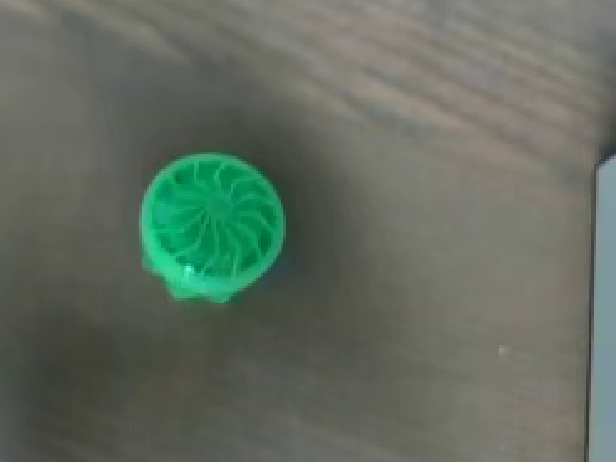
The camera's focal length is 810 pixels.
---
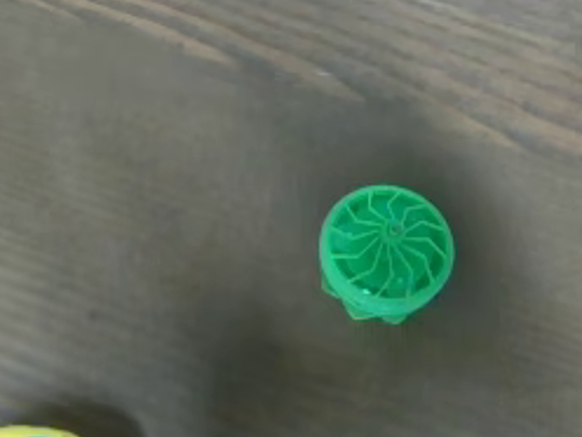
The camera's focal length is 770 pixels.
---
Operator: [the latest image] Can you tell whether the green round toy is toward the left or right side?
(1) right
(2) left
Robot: (1)
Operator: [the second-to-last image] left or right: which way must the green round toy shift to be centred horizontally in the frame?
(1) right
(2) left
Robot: (1)
